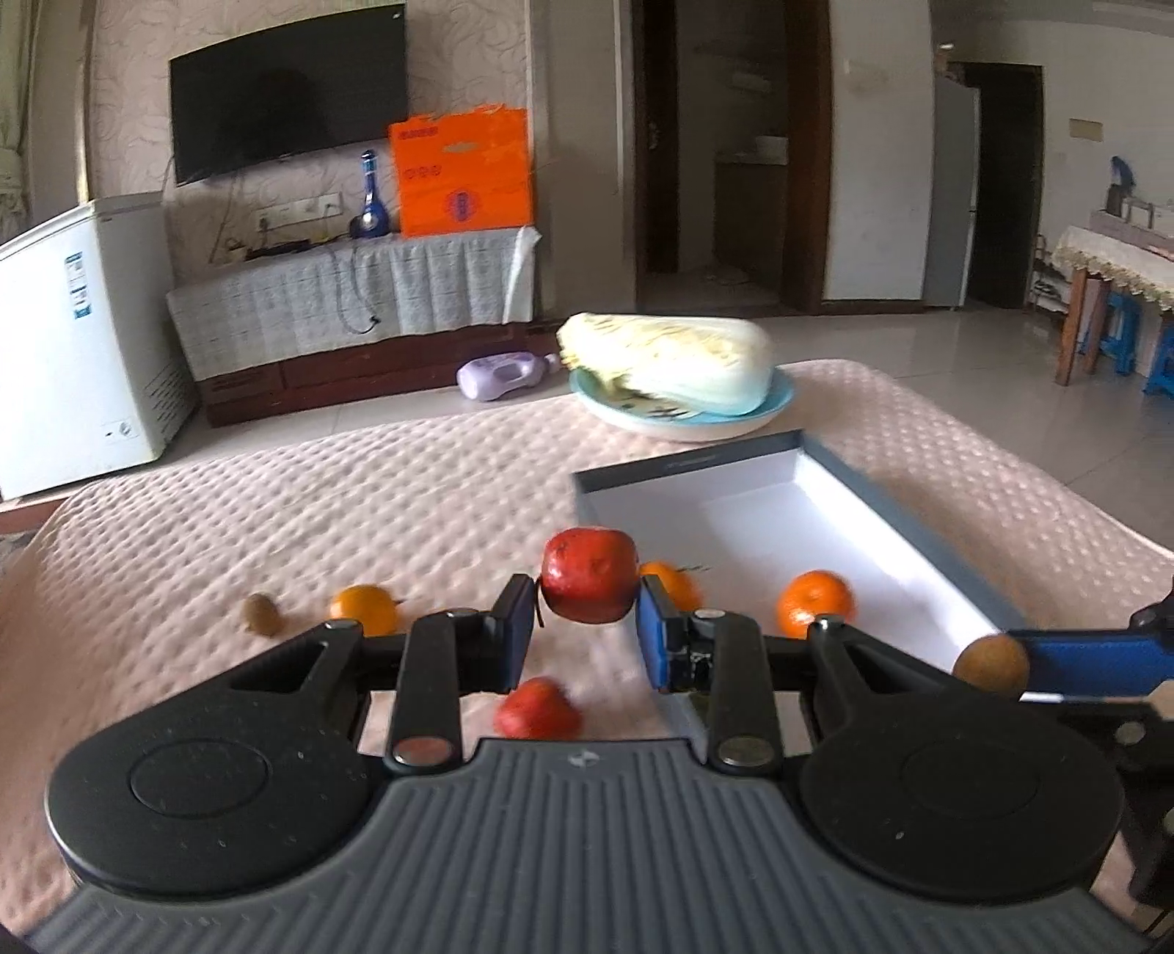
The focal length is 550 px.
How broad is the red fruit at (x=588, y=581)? 2.7 centimetres.
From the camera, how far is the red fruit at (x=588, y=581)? 14.3 centimetres.
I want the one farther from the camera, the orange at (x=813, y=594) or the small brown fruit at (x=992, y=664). The orange.
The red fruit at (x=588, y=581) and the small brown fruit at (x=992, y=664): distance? 10.8 centimetres.
